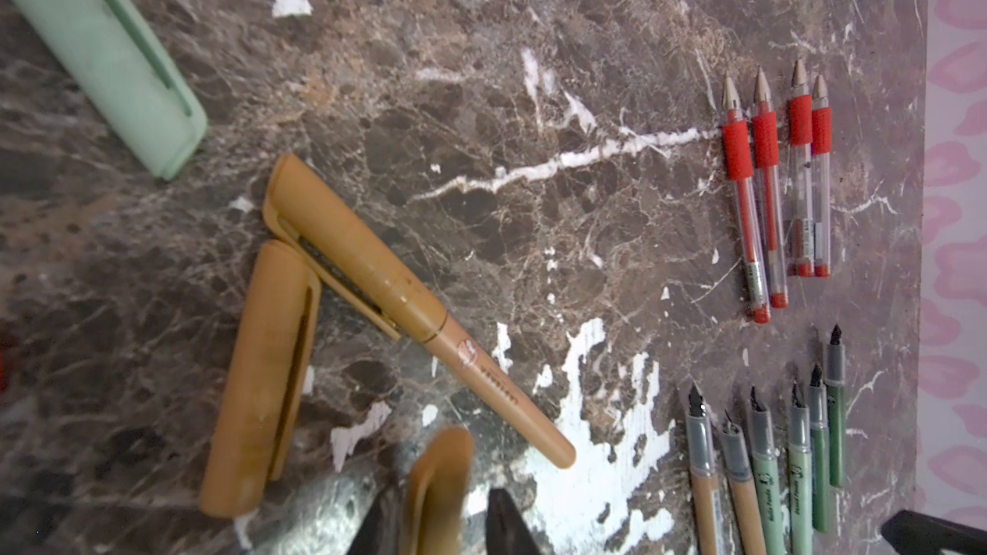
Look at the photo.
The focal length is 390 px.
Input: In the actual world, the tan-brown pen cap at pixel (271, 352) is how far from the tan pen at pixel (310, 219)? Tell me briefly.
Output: It's about 3.1 centimetres.
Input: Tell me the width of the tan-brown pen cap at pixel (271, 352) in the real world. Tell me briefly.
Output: Maybe 1.7 centimetres.
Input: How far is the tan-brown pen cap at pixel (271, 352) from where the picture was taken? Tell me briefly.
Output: Depth: 9.1 centimetres.
